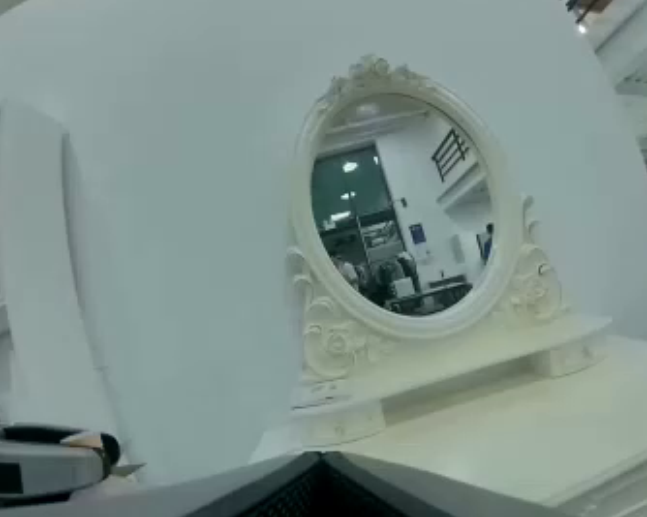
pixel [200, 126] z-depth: 77.9cm.
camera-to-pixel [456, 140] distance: 70.6cm.
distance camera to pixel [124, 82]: 83.7cm.
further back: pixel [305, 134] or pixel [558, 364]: Pixel [305, 134].
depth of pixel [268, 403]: 66.9cm.
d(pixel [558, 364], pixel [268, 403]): 68.8cm.
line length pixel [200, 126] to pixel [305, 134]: 31.8cm.
